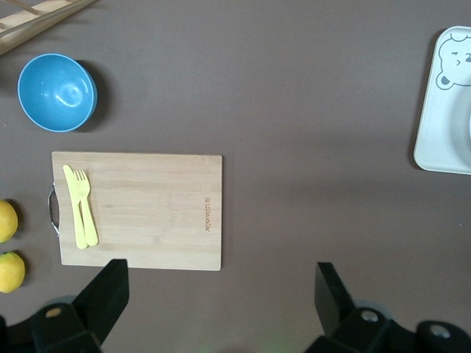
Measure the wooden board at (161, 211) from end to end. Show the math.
Actual size: about 32.3 cm
Edges: (59, 209), (221, 213)
Apparent size = sqrt((221 - 59)^2 + (213 - 209)^2) = 162 px
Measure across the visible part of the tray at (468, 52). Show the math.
Actual size: about 27.3 cm
Edges: (458, 26), (458, 173)
Apparent size = 173 - 26 = 147 px
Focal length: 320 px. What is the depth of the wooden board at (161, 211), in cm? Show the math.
Distance from the camera = focal length * actual size / apparent size = 320 * 32.3 / 162 = 63.8 cm
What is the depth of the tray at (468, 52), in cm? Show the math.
Distance from the camera = focal length * actual size / apparent size = 320 * 27.3 / 147 = 59.4 cm
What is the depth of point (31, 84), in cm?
55.7
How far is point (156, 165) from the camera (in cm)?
61.2
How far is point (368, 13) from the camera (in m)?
0.570
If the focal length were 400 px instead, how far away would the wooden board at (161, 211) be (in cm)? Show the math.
Distance from the camera = focal length * actual size / apparent size = 400 * 32.3 / 162 = 79.8 cm
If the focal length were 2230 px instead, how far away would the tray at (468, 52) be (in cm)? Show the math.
Distance from the camera = focal length * actual size / apparent size = 2230 * 27.3 / 147 = 414.1 cm
